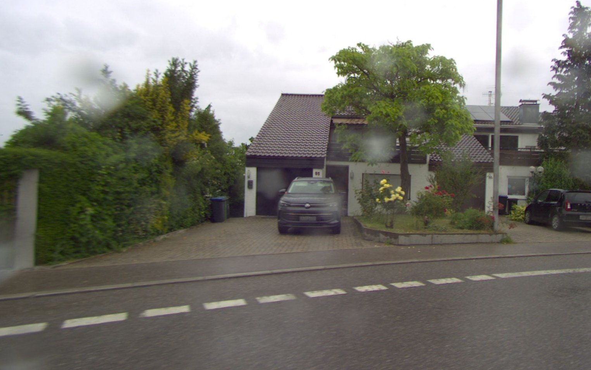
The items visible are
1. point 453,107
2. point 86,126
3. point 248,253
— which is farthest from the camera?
point 453,107

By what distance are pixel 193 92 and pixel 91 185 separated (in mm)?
4833

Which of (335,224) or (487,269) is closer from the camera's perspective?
(487,269)

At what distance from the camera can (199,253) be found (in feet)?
24.0

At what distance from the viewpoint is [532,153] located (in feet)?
69.2

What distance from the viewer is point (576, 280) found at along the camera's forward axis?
19.2 ft

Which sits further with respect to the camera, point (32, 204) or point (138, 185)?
point (138, 185)

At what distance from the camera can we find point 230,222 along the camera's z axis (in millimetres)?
13067

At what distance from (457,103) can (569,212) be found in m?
5.46

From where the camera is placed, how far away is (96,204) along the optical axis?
7.82m

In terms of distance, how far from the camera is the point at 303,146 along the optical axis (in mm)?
17231

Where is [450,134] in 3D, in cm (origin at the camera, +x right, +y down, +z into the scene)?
(543, -170, 1302)

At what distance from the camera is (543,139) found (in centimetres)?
2003

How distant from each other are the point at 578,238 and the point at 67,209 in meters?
12.6

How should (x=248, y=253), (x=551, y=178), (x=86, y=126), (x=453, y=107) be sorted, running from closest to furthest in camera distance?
(x=248, y=253)
(x=86, y=126)
(x=453, y=107)
(x=551, y=178)

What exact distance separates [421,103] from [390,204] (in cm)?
534

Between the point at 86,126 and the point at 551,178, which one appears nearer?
the point at 86,126

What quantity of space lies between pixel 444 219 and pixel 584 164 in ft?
38.9

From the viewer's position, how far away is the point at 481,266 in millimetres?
6749

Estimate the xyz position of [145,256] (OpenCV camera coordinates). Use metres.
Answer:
(-2.70, 1.23, 7.13)

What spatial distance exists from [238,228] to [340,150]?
30.0ft

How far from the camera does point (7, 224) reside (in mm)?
6547

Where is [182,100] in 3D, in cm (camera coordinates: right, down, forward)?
(-316, -229, 1110)
